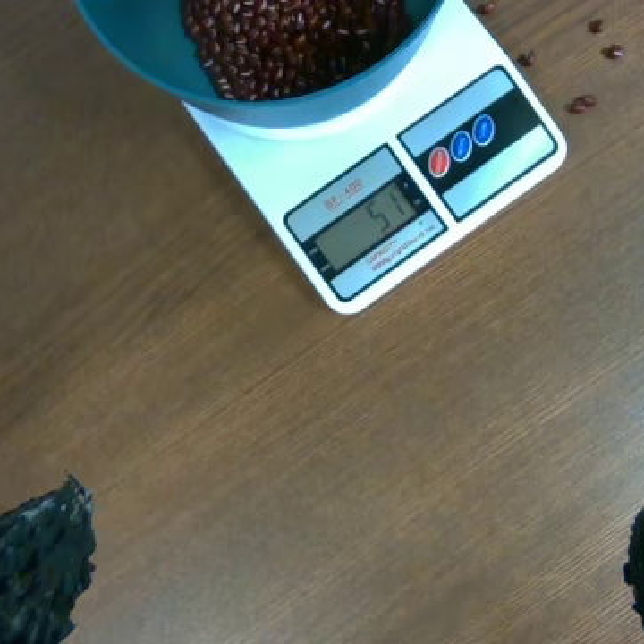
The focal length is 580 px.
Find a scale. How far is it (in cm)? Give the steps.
Pixel: (376, 185)
Opposite edges: (264, 215), (499, 48)
Span in pixels = √((499 - 264)² + (215 - 48)²) = 288 px
True span ≈ 15.2 cm
Distance = focal length · true span / span in pixels = 580 · 15.2 / 288 = 30.6 cm
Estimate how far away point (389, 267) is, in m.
0.304
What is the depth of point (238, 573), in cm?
30.8
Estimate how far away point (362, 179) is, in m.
0.303
